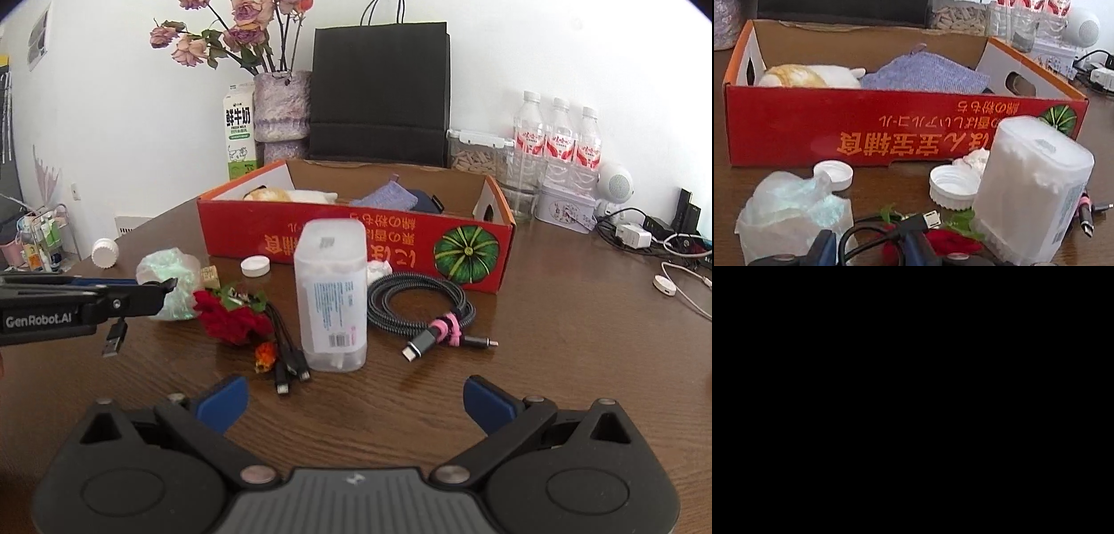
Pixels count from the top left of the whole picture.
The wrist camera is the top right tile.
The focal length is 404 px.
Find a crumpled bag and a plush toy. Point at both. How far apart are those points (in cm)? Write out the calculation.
Crumpled bag: pixel (789, 217), depth ≈ 18.6 cm
Plush toy: pixel (811, 75), depth ≈ 35.1 cm
Offset in the image plane ≈ 9.5 cm
Depth offset = 35.1 - 18.6 = 16.5 cm
Straight-line distance = √(offset in the image plane² + depth offset²) = √(9.5² + 16.5²) = 19.0 cm
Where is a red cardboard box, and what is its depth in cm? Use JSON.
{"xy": [789, 125], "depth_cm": 29.8}
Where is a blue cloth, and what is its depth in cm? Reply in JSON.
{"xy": [924, 75], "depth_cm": 40.6}
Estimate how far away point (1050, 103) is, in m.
0.336
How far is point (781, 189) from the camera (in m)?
0.193
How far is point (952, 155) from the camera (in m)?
0.344
